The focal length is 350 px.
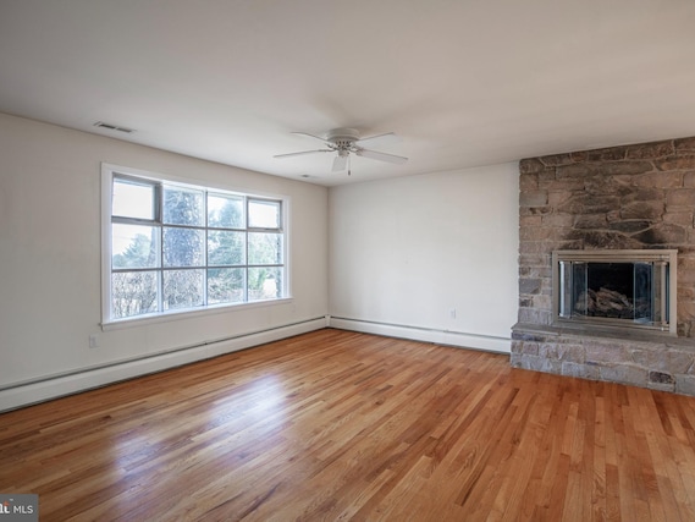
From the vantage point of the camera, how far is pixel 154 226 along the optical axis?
414 cm

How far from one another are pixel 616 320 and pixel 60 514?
17.0 ft

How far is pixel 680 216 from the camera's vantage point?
3733 mm

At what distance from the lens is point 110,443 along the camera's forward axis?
253cm

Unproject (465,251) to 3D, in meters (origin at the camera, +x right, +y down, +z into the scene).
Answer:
(1.71, -0.14, 5.07)

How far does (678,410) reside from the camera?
3.11m

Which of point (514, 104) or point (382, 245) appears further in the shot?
point (382, 245)

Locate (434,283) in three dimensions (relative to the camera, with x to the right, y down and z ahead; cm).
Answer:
(133, 34, 537)

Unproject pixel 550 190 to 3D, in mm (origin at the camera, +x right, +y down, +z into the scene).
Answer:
(2520, -881, 4368)

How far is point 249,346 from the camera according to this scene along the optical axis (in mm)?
5088

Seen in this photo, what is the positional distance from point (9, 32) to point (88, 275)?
231 centimetres

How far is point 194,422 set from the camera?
284 cm

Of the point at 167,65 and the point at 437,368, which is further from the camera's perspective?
the point at 437,368

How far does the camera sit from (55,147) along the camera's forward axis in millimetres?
3300

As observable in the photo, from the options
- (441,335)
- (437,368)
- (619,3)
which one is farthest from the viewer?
(441,335)

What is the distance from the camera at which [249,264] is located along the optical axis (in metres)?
5.31

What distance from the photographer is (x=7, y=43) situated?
6.46 feet

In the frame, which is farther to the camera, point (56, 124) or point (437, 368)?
point (437, 368)

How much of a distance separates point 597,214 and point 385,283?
3.04 meters

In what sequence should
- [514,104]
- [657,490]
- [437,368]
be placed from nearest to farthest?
1. [657,490]
2. [514,104]
3. [437,368]

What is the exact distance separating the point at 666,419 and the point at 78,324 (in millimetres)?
5396

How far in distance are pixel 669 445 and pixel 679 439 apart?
173 millimetres

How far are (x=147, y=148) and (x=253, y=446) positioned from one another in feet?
11.2
